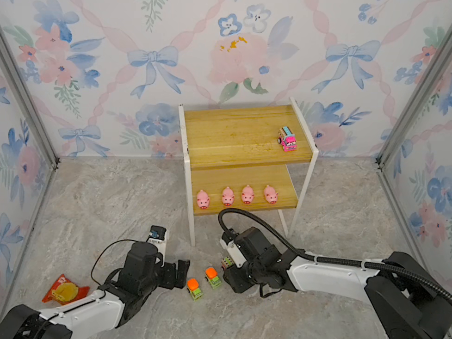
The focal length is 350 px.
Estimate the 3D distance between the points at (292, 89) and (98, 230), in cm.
72.7
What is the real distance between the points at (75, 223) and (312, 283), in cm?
73.1
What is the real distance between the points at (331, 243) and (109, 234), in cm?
65.9
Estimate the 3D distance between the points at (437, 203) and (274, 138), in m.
0.560
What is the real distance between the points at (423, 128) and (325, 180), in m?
0.320
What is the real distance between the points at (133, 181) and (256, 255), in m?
0.582
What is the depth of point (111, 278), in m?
0.718
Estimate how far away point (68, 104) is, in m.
1.091
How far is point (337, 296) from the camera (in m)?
0.915
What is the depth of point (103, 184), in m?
1.158
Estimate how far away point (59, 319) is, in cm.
49.6
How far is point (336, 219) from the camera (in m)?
1.073
